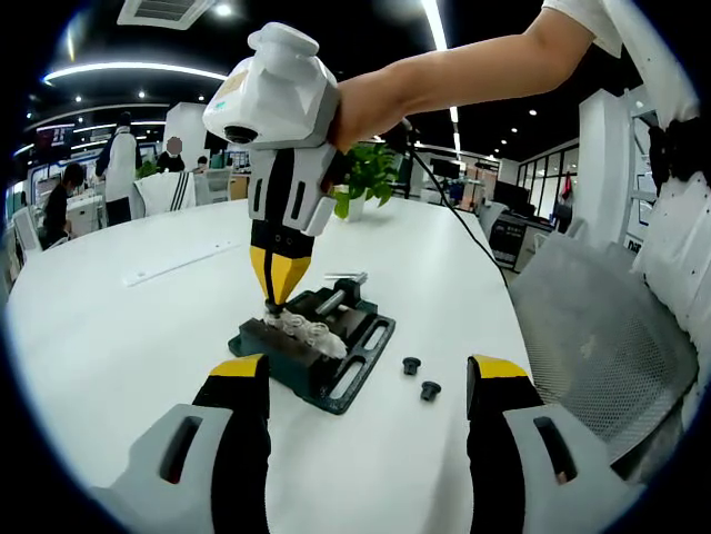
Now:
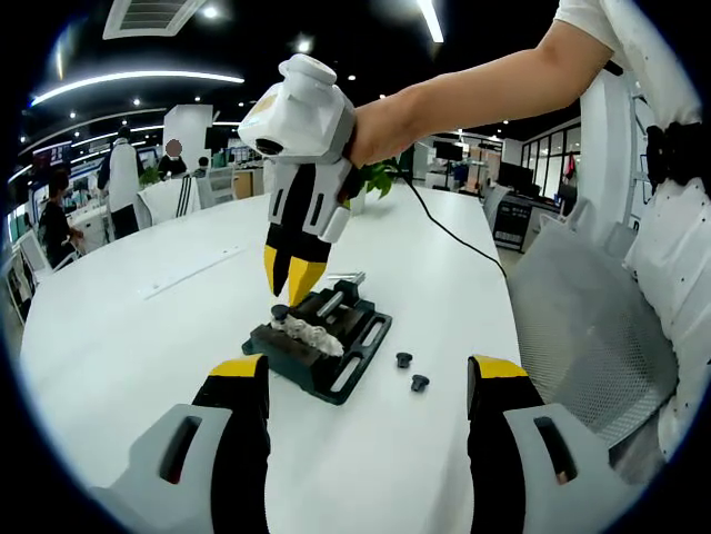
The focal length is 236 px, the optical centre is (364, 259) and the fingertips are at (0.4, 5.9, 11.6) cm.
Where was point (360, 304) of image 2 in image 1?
[362, 305]
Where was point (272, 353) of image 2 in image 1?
[263, 350]
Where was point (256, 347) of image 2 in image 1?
[244, 342]
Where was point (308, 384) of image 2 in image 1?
[303, 388]
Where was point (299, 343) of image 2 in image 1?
[295, 340]
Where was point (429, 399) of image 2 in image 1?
[440, 407]
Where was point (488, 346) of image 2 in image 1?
[489, 348]
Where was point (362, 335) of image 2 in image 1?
[364, 338]
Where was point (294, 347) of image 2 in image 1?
[290, 345]
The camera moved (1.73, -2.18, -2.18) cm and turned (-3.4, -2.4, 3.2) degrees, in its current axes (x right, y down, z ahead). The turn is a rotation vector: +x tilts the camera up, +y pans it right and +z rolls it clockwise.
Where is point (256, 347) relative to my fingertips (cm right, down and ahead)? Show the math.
In image 1: (244, 342)
Lens distortion: significant, but it mostly cancels in the depth
Corrected for the turn = (244, 342) rotated by (3.4, 2.4, -3.2) degrees = (263, 331)
Disparity in y = 331 - 347 = -16 px
Pixels from centre = 331 - 259 = 72 px
Depth = (focal length · move down - pixels from centre · move ahead) / disparity = (236 · (-2.18) - 72 · (-2.18)) / (-16) = (-514.48 - (-156.96)) / (-16) = -357.52 / (-16) = 22.3 cm
Right of the camera ≈ -11.7 cm
Down from the camera ≈ 9.6 cm
Offset = (right, down, depth) - fingertips = (-11.7, 9.6, 22.3) - (0.4, 5.9, 11.6) = (-12.1, 3.7, 10.7) cm
If I closed now, would that point be between the fingertips? no
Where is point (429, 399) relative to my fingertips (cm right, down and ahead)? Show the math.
In image 1: (440, 407)
Lens distortion: too large to triangulate
Depth by eye ≈ 20.7 cm
Right of the camera ≈ 6.8 cm
Down from the camera ≈ 14.6 cm
Offset = (right, down, depth) - fingertips = (6.8, 14.6, 20.7) - (0.4, 5.9, 11.6) = (6.4, 8.7, 9.1) cm
If I closed now, would that point be between the fingertips? no
